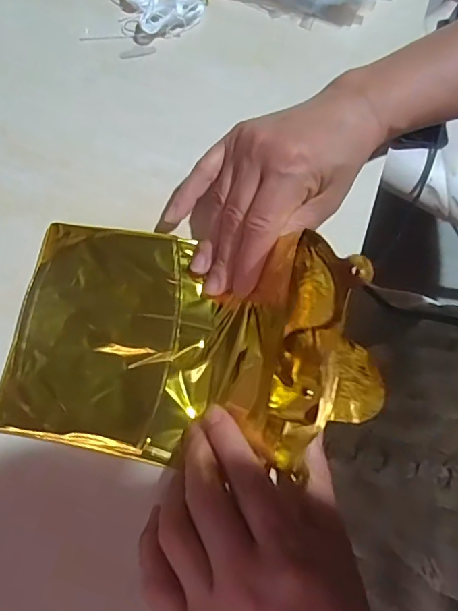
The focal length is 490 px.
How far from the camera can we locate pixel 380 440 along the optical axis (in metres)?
0.403

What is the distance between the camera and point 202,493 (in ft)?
0.821

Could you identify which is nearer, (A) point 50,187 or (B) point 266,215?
(B) point 266,215

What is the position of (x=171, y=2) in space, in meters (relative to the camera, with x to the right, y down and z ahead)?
(-0.044, -0.234, 0.350)

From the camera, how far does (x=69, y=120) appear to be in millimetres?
341

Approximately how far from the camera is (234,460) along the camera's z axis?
0.854 ft

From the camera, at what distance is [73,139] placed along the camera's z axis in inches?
13.26

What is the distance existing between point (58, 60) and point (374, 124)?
0.243 metres

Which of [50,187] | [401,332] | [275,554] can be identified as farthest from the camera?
[401,332]

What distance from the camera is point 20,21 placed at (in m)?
0.358

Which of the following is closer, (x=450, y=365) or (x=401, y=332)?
(x=450, y=365)

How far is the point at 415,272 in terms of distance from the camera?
1.208 m

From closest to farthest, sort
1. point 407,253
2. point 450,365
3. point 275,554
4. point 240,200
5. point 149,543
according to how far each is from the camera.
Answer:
point 275,554, point 149,543, point 240,200, point 450,365, point 407,253

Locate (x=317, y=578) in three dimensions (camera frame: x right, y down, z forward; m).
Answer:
(0.037, 0.117, 0.240)

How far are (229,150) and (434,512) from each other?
244mm

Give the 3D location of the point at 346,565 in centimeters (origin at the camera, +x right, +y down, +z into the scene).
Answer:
(5.6, 12.4, 26.8)

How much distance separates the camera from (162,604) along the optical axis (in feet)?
0.796

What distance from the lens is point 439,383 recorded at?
0.381m

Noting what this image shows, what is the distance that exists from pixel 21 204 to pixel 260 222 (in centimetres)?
16.5

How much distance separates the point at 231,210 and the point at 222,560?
0.584 ft

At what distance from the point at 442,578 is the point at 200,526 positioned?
0.135 meters

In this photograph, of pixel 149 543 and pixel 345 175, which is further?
pixel 345 175

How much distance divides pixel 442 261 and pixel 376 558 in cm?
97.0
